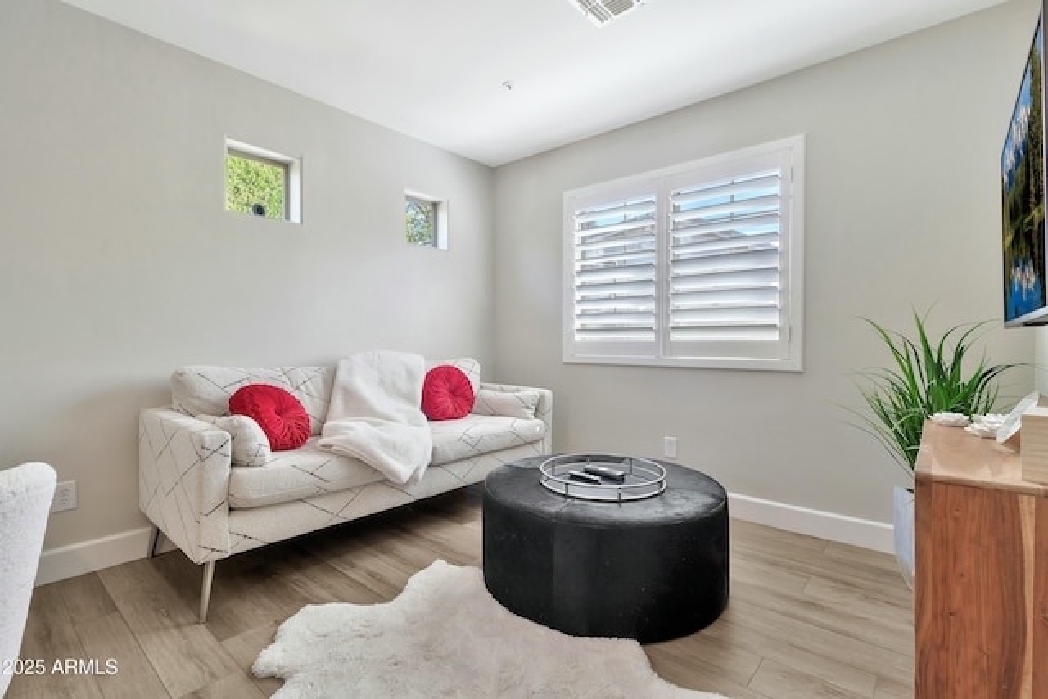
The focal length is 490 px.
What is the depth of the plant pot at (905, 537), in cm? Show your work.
Opposite edges: (905, 487), (905, 582)
Real size ≈ 36.7 cm
Size in pixels = 582 - 487 = 95 px
Depth = focal length * real size / size in pixels = 490 * 36.7 / 95 = 189.3 cm
